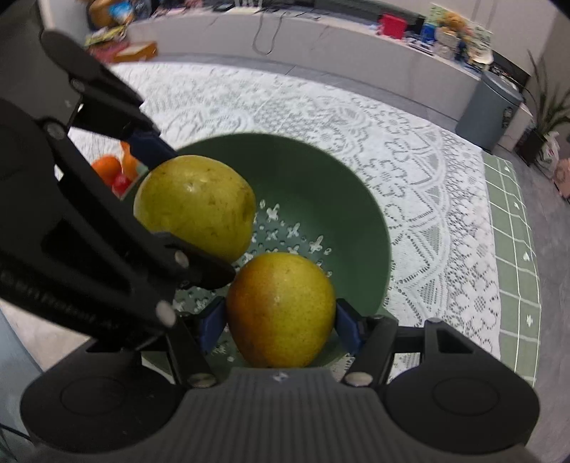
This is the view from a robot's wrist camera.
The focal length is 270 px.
[request] Can you tell how far the smaller yellow-red fruit at pixel 281,310 is from the camera? Answer in cm. Reply in plain English.
[reply] The smaller yellow-red fruit at pixel 281,310 lies at roughly 11.1 cm from the camera.
[request] distance camera the bowl at pixel 320,177
Answer in cm. Reply in plain English.
[reply] Along the camera's viewing axis, the bowl at pixel 320,177 is 21.2 cm out.
[request] What is the distance between the camera and the yellow-green fruit at pixel 196,210? Answer in cm. Reply in plain English.
[reply] The yellow-green fruit at pixel 196,210 is at a depth of 11.2 cm.
[request] Is the distance from the camera to the spot at 418,76 greater than the distance to the spot at 79,340?
[reply] Yes.
[request] From where this photo was taken, how far away is the spot at 466,323? Answer in cm. Reply in plain English.
[reply] From the lens, the spot at 466,323 is about 21.5 cm away.
[request] The spot at 211,176 and the spot at 279,66: which of them is farther from the lens? Reply in plain English.
[reply] Depth comparison of the spot at 211,176 and the spot at 279,66: the farther is the spot at 279,66.
[request] Please tell me the depth of the spot at 328,335 as seen from the camera. Answer in cm. Reply in plain English.
[reply] In camera coordinates, the spot at 328,335 has a depth of 12.3 cm.
[request] Tell me if the spot at 237,447 is beyond 7 cm from the camera.
[reply] No.
